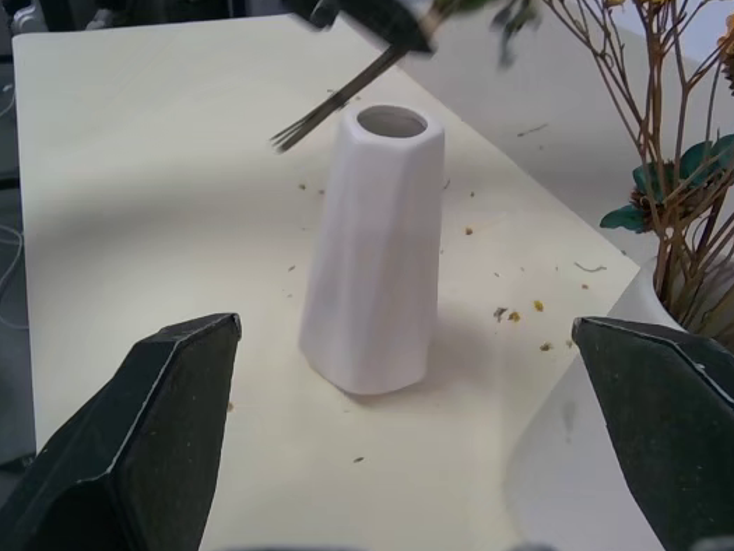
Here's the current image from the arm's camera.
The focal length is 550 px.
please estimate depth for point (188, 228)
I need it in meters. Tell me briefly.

The distance from the camera to point (188, 228) is 0.406m.

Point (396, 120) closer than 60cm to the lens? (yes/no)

Yes

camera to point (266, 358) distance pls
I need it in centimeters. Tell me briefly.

Point (266, 358) appears at a camera distance of 32.1cm.

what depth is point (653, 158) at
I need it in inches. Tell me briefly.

The range from the camera to point (653, 158) is 6.9in.

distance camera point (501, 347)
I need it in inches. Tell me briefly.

In this image, the depth of point (501, 347) is roughly 13.4in.

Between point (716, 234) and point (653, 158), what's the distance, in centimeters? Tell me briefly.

The estimated distance from point (653, 158) to point (716, 234) is 3.5cm.

